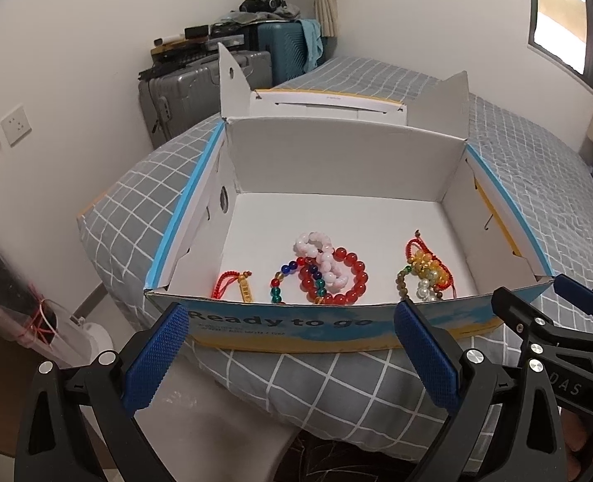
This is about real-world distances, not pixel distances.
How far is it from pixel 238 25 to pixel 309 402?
3.614 ft

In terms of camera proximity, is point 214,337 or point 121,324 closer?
point 214,337

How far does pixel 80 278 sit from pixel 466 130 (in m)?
1.160

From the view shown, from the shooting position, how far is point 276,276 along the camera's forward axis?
27.3cm

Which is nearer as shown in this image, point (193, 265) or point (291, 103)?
point (193, 265)

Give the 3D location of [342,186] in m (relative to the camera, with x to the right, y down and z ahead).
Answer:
(0.066, -0.077, 0.356)

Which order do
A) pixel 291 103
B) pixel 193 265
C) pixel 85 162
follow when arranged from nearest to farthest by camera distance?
pixel 193 265, pixel 291 103, pixel 85 162

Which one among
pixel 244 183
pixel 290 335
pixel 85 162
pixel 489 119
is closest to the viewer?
pixel 290 335

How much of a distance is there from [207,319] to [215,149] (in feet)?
0.570

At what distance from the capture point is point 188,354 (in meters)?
0.267

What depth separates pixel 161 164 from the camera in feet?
1.347

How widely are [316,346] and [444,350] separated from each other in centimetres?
15.0

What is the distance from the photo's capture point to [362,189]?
0.360 m

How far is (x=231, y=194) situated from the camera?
1.098 feet

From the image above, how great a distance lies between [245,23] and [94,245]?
916 millimetres

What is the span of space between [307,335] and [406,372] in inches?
4.73

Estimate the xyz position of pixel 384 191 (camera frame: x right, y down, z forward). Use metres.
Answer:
(0.131, -0.073, 0.359)

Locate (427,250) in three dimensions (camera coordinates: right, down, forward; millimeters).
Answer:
(169, 13, 298)

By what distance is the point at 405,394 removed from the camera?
0.653 feet

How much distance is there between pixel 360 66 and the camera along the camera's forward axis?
955 millimetres

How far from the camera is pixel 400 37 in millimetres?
858

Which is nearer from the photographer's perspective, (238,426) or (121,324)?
(238,426)

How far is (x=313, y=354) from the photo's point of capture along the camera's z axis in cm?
23.1
